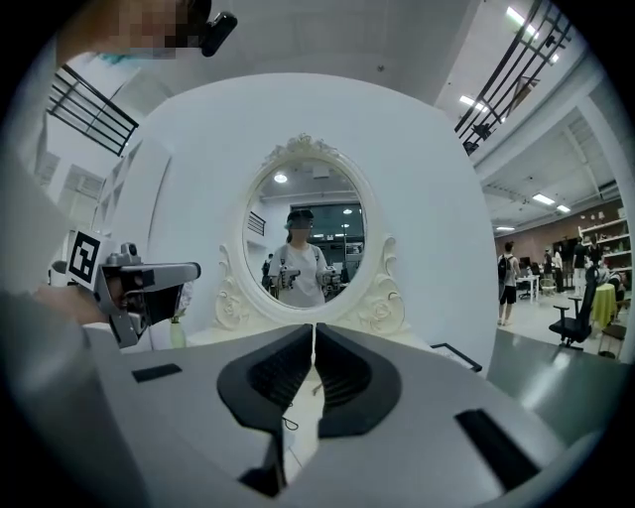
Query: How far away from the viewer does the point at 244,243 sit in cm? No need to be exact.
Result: 53
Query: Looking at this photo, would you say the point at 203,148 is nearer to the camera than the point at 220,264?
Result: no
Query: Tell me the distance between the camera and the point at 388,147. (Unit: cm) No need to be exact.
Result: 50
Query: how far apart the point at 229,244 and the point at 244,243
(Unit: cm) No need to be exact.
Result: 5
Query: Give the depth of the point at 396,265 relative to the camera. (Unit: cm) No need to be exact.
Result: 44
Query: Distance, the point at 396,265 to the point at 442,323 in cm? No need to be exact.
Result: 30
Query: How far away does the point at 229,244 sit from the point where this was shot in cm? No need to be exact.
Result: 50
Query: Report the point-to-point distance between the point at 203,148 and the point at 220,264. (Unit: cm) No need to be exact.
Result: 68
